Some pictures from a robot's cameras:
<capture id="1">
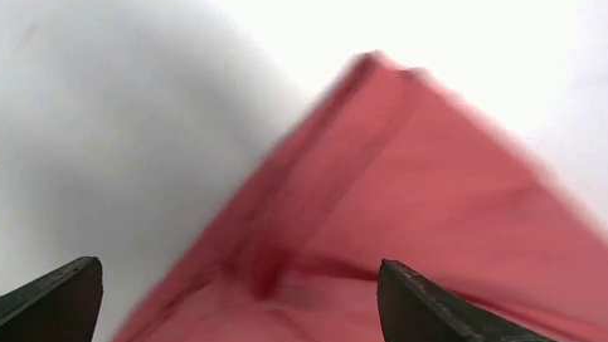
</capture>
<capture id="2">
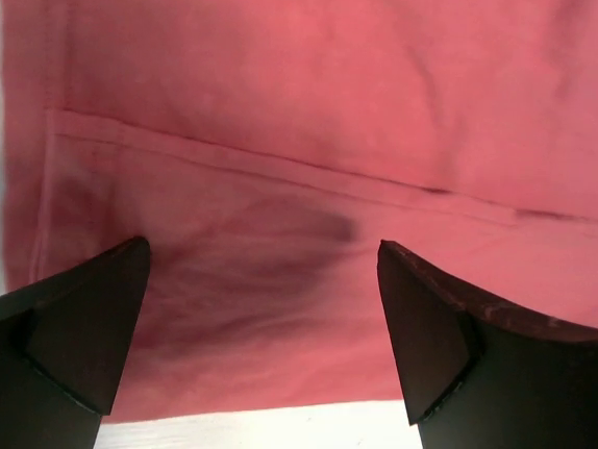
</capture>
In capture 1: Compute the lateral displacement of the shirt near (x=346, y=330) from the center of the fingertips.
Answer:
About 2.0 in right, I think.
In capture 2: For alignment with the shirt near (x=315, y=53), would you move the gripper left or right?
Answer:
Hmm, right.
